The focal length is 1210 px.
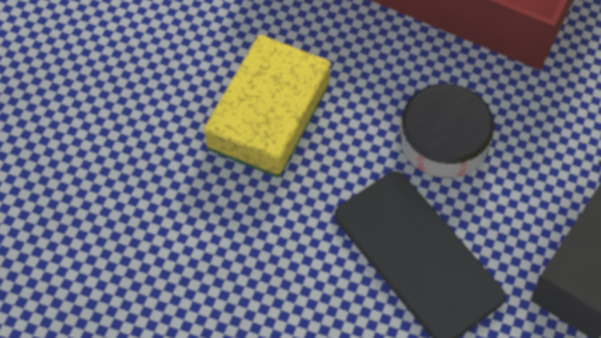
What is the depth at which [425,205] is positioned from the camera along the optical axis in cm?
106.9

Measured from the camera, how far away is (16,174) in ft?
3.588

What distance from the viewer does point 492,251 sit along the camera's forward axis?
3.467ft

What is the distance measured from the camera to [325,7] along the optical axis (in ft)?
3.881

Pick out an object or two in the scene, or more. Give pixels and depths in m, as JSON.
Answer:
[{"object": "can", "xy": [446, 131], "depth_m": 1.075}, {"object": "phone", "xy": [419, 257], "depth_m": 1.045}]

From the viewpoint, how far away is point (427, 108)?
3.564 feet

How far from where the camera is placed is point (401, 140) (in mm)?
1095

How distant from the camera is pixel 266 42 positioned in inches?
43.97
